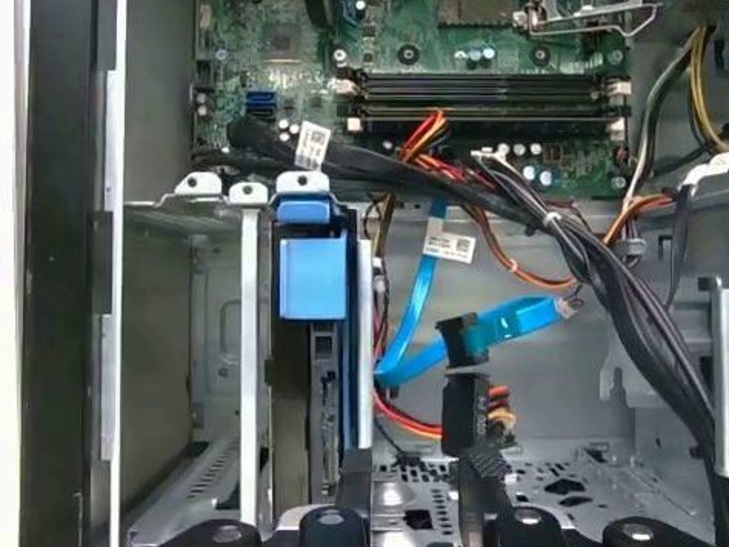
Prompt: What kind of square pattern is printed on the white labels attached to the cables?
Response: A QR-style code

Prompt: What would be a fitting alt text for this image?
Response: A gripper reaches into an open desktop computer case full of cables.

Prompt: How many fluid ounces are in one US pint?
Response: 16 fluid ounces

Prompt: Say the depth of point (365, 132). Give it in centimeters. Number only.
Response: 33.4

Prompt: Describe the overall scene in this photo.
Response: The photo looks into an open computer case, with a green circuit board at the top and bundles of cables running across a bare metal interior. A drive bay with a blue plastic piece sits left of center. Dark gripper fingers reach in from the bottom edge, near a black connector.

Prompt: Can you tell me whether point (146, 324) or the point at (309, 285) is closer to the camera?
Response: point at (309, 285)

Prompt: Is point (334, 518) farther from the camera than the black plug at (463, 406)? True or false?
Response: False.

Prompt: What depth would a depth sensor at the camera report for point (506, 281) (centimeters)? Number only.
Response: 35.4

